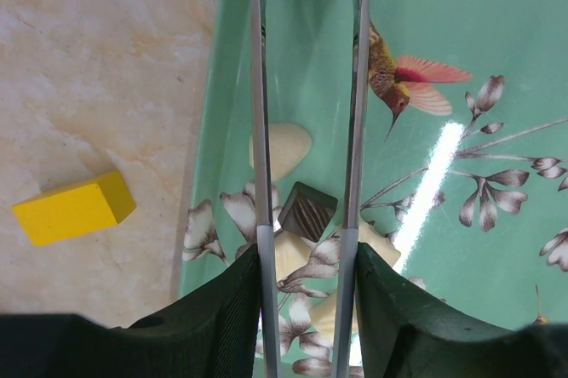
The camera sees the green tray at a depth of 8.4 in.
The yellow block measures 1.0 in across.
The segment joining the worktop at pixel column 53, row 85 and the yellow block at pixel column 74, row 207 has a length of 2.6 in.
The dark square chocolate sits 7.9 in from the camera.
